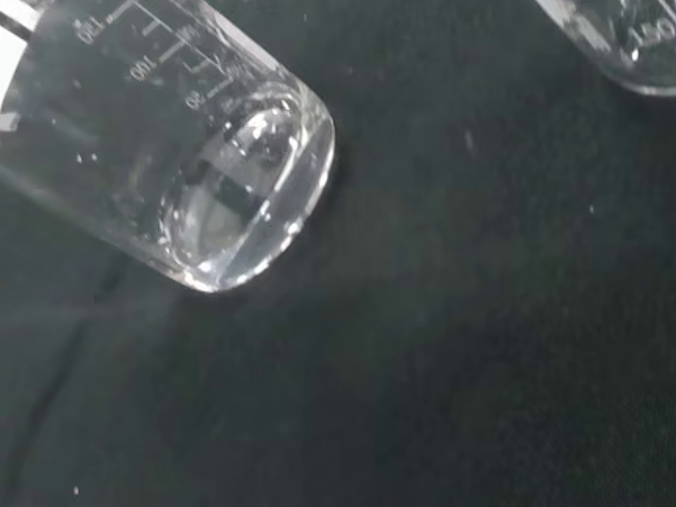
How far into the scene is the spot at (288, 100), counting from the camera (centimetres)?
Around 25.3 cm.

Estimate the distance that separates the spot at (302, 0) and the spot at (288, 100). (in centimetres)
Approximately 8.2 cm.

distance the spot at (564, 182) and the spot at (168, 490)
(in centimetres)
Around 11.8 cm, point to point.

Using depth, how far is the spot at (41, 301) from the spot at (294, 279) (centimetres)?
14.5 cm

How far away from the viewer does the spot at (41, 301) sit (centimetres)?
Roughly 34.8 cm.

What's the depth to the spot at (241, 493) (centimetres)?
20.9 cm.

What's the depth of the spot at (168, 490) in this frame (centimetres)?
The camera is 22.9 cm from the spot at (168, 490).

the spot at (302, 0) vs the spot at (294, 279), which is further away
The more distant is the spot at (302, 0).

